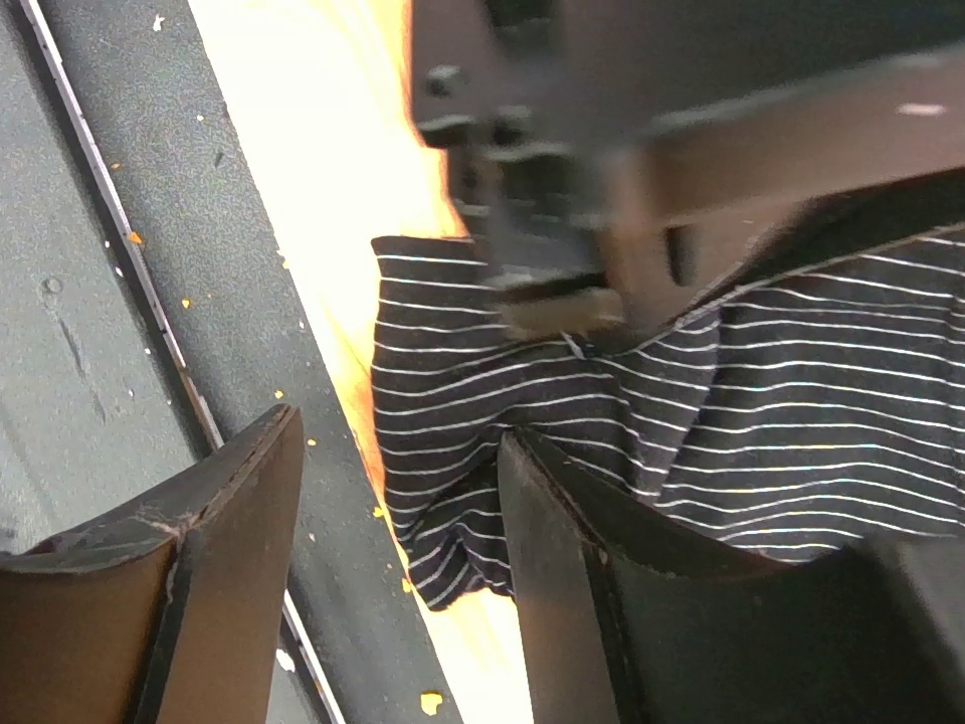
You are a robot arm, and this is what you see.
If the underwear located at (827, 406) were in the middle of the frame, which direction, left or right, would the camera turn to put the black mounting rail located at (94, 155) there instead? left
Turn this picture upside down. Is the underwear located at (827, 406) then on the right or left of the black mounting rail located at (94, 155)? left
